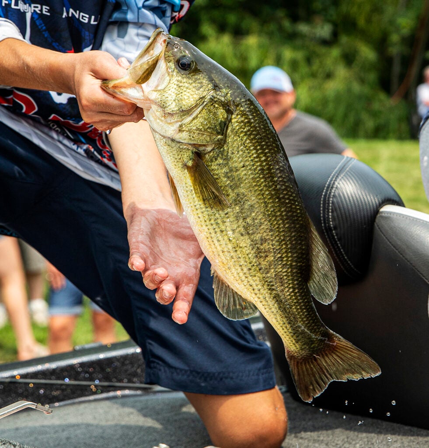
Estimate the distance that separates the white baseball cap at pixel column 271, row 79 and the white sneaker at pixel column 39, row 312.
4.9 ft

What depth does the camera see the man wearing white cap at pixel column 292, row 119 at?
12.9 ft

